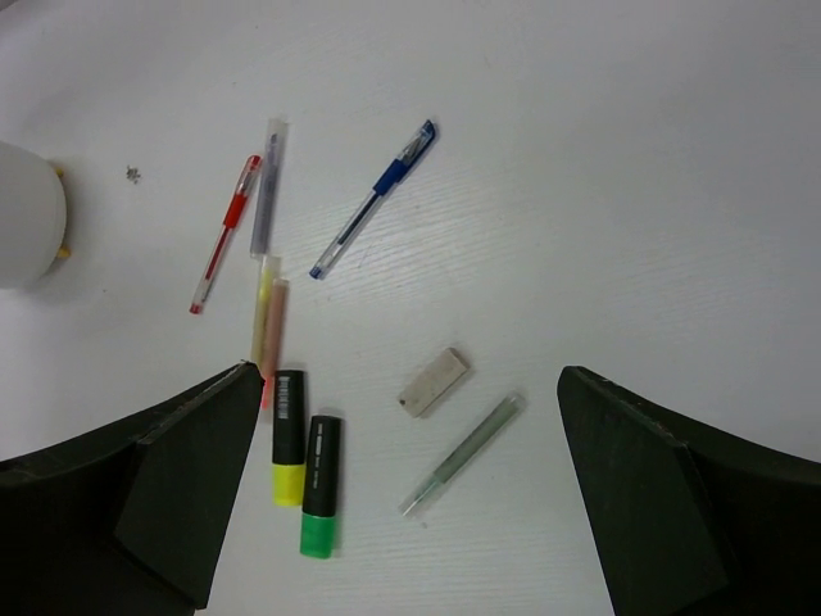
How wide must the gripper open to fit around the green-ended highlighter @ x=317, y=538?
approximately 0.024 m
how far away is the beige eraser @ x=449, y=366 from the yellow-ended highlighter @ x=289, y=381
approximately 0.131 m
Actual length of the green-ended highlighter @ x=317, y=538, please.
approximately 0.105 m
